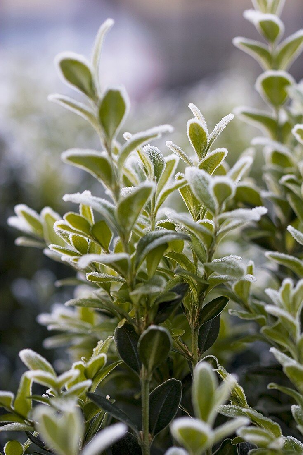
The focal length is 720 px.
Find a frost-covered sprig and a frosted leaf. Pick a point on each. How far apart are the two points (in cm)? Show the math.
Frost-covered sprig: at (209, 225), depth ≈ 25.1 cm
Frosted leaf: at (99, 47), depth ≈ 23.4 cm
Offset in the image plane ≈ 6.9 cm
Depth offset = 25.1 - 23.4 = 1.7 cm
Distance = sqrt(offset in the image plane^2 + depth offset^2) = sqrt(6.9^2 + 1.7^2) = 7.1 cm
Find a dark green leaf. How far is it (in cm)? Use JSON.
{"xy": [164, 404], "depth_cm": 25.0}
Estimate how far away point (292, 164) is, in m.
0.34
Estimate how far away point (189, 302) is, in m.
0.26
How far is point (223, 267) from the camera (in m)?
0.24
